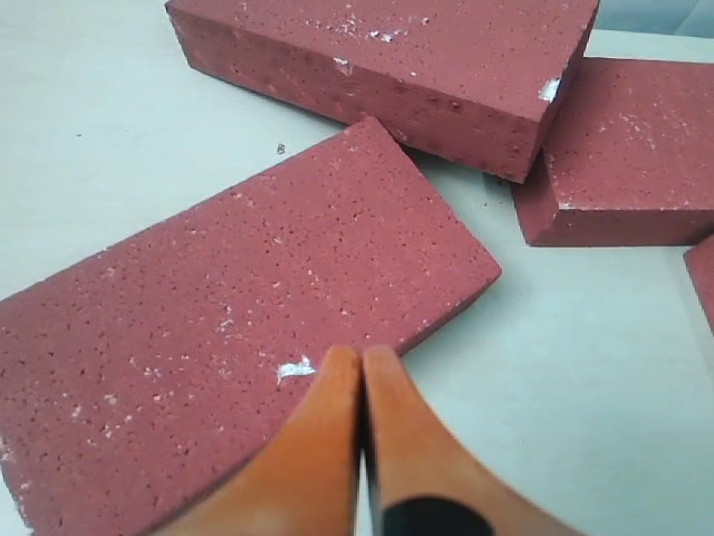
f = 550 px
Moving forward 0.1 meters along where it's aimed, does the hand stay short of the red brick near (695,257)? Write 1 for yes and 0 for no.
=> 1
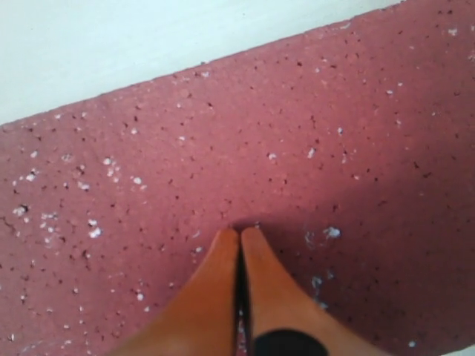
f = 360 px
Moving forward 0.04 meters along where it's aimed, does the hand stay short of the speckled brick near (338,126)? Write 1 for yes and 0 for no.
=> 0
